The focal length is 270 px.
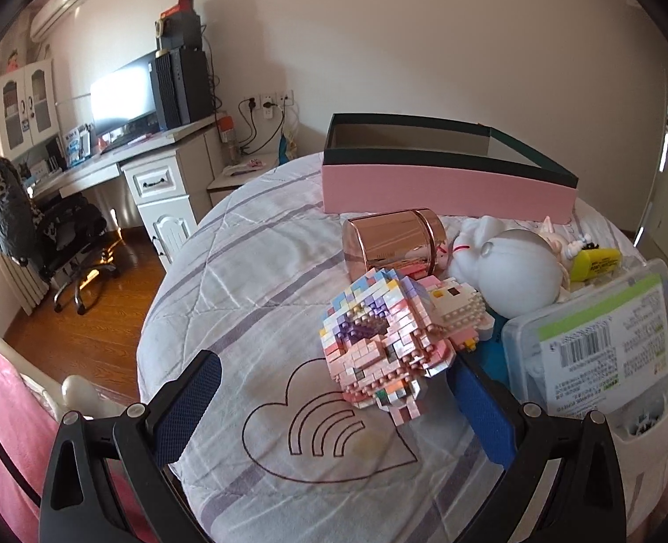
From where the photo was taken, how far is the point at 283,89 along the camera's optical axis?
1.11 metres

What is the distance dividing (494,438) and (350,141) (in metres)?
0.42

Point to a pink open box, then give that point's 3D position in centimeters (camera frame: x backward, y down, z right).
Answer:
(444,186), at (-21.5, -7.4, 9.6)

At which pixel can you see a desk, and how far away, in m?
[131, 172], 0.815 m

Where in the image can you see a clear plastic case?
[598,349]

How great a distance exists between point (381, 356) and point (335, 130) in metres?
0.39

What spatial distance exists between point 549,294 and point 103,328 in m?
1.58

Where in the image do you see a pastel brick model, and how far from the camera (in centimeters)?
(382, 341), 9.6 centimeters

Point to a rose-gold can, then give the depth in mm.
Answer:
[395,244], 140 mm

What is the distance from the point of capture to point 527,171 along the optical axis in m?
0.20

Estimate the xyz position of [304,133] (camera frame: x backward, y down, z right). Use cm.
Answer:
(-126.7, -71.0, -15.0)

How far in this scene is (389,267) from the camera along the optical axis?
13.9cm

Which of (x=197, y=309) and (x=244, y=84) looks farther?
(x=244, y=84)

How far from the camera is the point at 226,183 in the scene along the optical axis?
106.8cm

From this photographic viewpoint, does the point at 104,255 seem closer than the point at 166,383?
No

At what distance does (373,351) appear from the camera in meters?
0.10

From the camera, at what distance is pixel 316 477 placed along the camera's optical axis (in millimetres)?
80

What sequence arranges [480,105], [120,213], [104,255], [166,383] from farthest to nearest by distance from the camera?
[120,213] > [104,255] > [480,105] > [166,383]

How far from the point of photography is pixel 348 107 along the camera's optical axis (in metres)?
1.18

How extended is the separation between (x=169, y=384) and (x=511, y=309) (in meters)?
0.14

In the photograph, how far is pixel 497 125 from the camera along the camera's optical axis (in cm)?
117.8

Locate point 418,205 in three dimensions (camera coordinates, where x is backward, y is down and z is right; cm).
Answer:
(-22.9, -5.8, 7.5)
